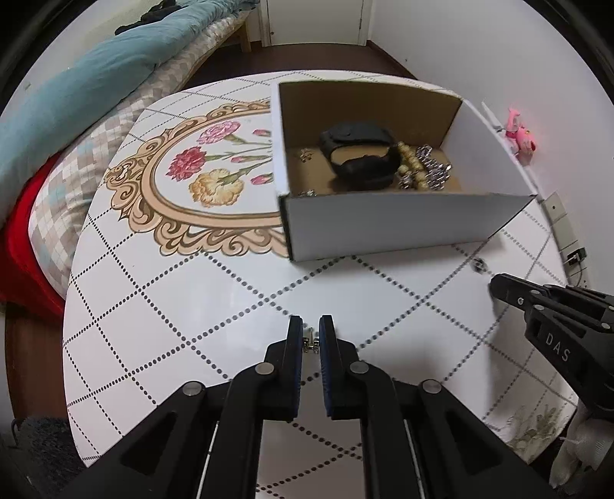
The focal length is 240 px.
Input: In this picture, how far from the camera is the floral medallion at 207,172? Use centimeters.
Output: 19.6 cm
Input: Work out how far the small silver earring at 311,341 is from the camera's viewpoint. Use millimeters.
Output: 141 mm
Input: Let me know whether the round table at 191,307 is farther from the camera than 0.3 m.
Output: No
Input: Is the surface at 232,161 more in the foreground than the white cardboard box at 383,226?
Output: No
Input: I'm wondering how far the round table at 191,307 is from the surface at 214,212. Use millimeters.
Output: 78 mm
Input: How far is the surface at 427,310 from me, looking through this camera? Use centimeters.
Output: 14.8 cm
